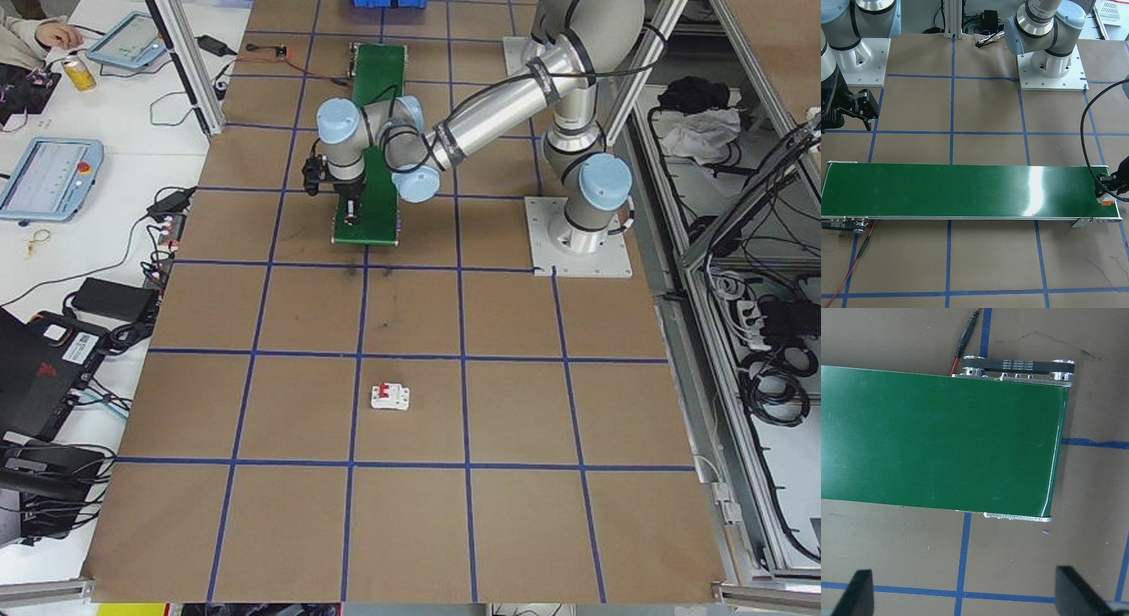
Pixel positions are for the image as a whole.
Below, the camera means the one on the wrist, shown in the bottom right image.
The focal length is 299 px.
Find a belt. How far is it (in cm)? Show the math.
Pixel: (893, 431)
Endpoints: (890, 504), (900, 373)
Size in the image = sqrt((900 - 890)^2 + (504 - 373)^2) = 131 px
True size: about 15.0 cm
Depth = focal length * true size / size in the image = 299 * 15.0 / 131 = 34.2 cm
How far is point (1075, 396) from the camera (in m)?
0.397
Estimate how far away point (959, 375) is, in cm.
35.8
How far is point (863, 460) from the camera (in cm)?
34.7
